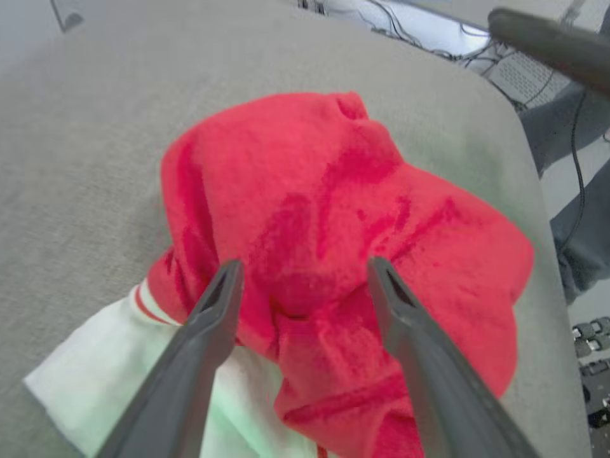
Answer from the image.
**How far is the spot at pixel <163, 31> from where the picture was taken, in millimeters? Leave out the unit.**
273

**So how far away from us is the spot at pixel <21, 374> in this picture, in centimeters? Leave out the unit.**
12.5

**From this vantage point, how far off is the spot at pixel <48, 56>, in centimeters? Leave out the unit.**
23.9

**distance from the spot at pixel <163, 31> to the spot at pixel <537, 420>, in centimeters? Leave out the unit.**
39.2

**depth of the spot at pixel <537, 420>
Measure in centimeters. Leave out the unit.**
16.4

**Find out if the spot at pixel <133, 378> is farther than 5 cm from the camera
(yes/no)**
yes

